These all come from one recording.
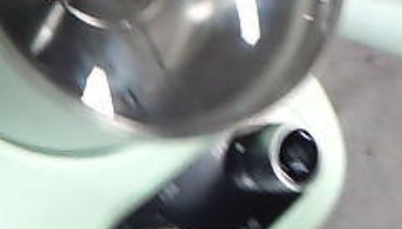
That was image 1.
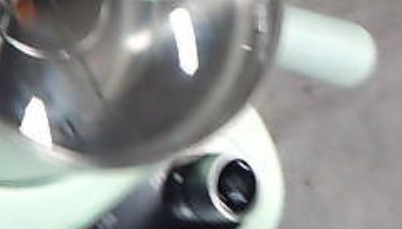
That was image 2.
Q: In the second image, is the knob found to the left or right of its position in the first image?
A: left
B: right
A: A
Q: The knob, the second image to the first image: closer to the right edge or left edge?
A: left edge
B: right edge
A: B
